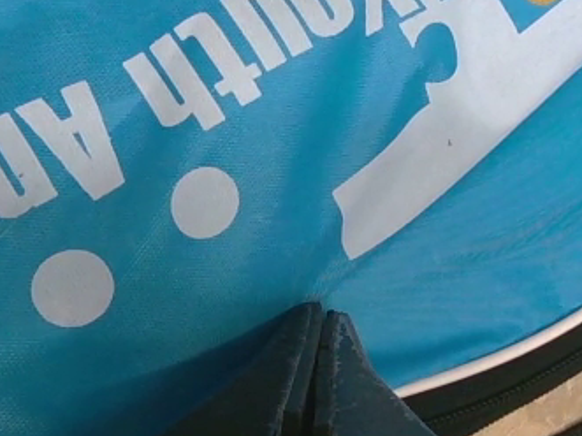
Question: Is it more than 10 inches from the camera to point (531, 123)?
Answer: nope

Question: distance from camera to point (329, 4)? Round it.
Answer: 5 inches

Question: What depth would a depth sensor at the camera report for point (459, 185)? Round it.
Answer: 6 inches

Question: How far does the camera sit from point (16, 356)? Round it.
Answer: 5 inches

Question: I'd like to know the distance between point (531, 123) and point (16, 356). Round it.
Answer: 5 inches

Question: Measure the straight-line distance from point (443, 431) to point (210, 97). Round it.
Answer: 4 inches

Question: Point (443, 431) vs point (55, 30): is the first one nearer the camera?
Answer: nope

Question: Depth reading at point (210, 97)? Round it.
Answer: 5 inches

